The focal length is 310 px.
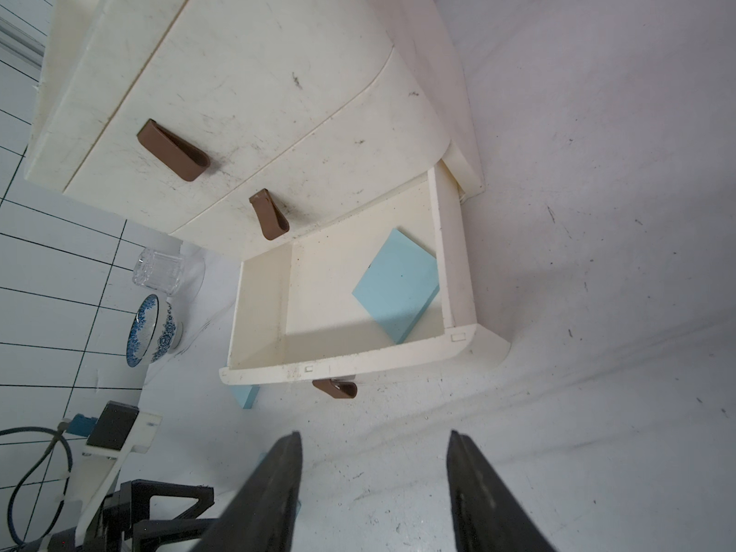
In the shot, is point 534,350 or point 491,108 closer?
point 534,350

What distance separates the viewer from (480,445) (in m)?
0.223

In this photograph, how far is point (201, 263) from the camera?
1.980 ft

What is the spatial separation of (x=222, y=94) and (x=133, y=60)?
0.040 meters

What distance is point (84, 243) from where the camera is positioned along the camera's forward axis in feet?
2.021

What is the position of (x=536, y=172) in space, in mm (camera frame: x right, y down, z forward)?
(140, -80, 254)

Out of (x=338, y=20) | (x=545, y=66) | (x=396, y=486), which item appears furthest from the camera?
(x=545, y=66)

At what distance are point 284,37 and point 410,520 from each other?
0.303m

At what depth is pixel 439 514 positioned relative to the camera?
0.740 feet

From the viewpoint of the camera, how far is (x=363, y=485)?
0.269m

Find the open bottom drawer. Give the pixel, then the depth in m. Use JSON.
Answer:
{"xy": [364, 363], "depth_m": 0.214}

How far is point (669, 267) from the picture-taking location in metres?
0.187

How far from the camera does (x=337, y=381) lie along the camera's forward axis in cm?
25.9

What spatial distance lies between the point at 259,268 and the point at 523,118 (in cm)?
30.6

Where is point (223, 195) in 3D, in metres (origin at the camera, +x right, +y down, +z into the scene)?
(-0.112, -0.058, 0.241)

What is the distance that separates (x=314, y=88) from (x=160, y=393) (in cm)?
59.8

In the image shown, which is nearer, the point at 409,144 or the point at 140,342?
the point at 409,144

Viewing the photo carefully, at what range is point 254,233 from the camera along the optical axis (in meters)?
0.294
